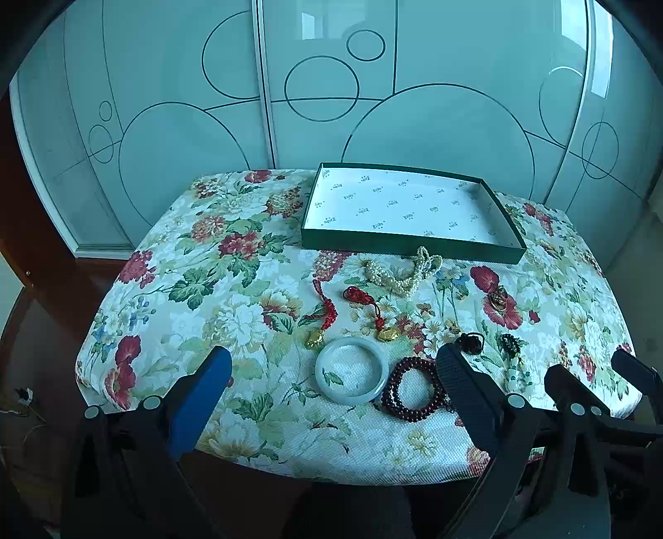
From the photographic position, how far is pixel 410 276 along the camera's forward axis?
0.309 metres

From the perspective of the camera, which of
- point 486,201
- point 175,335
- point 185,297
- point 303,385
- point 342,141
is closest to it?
point 303,385

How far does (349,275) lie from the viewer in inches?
12.22

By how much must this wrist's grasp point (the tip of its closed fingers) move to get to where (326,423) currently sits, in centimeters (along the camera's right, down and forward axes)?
(-0.7, 9.4, 6.8)

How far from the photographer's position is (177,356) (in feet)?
0.778

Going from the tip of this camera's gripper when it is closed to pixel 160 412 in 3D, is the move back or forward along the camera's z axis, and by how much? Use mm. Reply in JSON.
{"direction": "back", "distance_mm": 71}

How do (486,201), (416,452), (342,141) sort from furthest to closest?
1. (342,141)
2. (486,201)
3. (416,452)

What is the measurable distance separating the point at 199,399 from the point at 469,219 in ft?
1.456

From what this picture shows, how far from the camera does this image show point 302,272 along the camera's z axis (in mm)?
314

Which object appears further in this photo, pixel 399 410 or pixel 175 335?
pixel 175 335

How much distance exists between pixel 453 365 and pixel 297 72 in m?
0.534

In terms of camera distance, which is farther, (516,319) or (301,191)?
(301,191)

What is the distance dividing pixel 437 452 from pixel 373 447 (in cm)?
5.9

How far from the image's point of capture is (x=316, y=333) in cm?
25.4

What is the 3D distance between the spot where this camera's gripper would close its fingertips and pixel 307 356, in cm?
12.4

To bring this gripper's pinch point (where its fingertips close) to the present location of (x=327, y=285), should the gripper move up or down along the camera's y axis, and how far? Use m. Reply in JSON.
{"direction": "up", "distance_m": 0.026}

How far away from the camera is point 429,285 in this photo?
299 mm

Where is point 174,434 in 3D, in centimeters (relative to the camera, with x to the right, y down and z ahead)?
(-5.0, 4.9, 5.6)

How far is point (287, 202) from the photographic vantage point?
42.0 cm

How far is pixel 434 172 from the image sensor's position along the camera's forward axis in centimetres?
43.5

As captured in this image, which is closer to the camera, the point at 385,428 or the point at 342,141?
the point at 385,428

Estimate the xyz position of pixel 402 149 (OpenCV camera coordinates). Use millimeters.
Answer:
(146, -274, 483)

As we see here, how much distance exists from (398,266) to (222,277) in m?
0.230

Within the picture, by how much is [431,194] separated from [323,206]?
206mm

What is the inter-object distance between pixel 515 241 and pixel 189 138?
0.728 meters

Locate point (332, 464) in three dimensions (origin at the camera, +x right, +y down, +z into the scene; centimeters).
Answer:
(-0.1, 15.9, 17.4)

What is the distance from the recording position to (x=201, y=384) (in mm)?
80
